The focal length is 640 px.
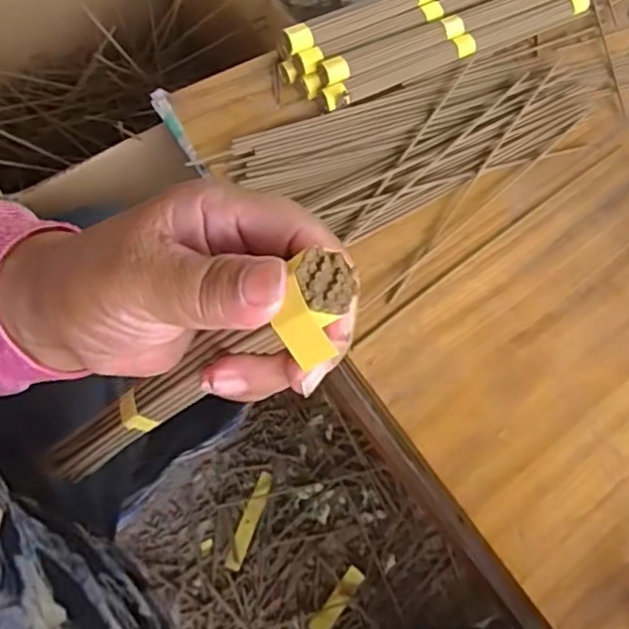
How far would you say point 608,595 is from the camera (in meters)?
0.399

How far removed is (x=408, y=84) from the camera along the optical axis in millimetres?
568

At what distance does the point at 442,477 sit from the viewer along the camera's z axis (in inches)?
17.09

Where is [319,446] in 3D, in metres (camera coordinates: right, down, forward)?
(0.012, 0.164, 0.883)

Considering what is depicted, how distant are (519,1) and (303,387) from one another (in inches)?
21.76

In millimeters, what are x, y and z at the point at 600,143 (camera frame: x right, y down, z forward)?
(261, -155, 544)

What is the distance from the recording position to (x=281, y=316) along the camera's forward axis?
0.641 feet

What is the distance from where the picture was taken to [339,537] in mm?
827

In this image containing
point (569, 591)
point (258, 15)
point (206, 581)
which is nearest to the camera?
point (569, 591)

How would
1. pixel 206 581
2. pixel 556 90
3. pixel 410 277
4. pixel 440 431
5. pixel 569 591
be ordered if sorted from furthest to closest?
pixel 206 581 > pixel 556 90 > pixel 410 277 > pixel 440 431 > pixel 569 591

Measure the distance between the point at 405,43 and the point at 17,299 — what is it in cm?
44.8

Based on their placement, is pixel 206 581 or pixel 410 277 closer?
pixel 410 277

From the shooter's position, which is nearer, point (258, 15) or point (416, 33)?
point (416, 33)

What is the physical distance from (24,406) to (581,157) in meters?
0.469

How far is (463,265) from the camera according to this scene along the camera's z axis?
0.498m

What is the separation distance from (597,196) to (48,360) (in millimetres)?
442

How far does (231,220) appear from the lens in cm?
21.2

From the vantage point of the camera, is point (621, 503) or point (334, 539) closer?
point (621, 503)

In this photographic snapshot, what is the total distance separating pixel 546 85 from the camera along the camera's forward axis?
0.562 m

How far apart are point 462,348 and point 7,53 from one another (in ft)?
2.480

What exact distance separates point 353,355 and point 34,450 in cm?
20.8

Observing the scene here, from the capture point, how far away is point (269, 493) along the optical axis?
85.5 cm

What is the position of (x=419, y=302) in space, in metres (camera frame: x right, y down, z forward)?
(0.080, -0.011, 0.486)
